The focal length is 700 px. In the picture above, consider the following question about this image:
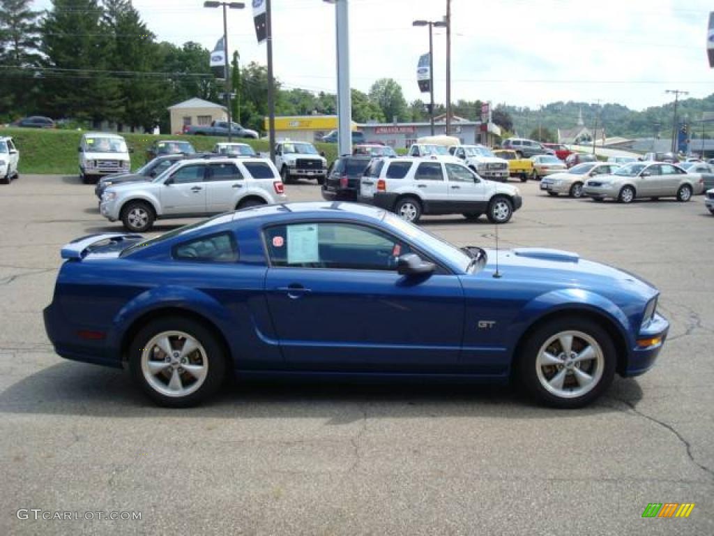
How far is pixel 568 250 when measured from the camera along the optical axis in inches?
547

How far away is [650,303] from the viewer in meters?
5.29

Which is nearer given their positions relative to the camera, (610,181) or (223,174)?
(223,174)

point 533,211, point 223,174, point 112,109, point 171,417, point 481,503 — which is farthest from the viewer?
point 112,109

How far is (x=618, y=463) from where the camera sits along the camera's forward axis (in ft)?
14.1

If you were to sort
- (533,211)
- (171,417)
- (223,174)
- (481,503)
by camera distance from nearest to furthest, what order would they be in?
(481,503) → (171,417) → (223,174) → (533,211)

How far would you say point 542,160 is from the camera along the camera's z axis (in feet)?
136

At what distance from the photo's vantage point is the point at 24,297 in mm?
9180

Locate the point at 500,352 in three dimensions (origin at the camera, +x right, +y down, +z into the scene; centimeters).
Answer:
(105, 62, 509)

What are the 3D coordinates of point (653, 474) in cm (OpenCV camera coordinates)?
(175, 122, 414)

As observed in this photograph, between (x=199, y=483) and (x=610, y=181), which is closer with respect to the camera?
(x=199, y=483)

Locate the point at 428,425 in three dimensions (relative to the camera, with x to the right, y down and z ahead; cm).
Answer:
(50, 110, 489)

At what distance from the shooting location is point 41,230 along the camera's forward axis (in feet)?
55.6

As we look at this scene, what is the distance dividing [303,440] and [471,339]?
4.60ft

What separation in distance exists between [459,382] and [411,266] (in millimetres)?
962

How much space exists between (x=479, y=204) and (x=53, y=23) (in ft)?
207

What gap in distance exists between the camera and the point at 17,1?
3007 inches

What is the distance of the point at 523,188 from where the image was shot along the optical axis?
35.8 metres

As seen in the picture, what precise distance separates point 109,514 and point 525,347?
9.84 feet

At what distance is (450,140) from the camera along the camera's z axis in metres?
44.9

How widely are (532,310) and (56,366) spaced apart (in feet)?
13.8

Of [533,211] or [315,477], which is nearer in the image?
[315,477]

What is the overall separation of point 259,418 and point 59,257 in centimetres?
893
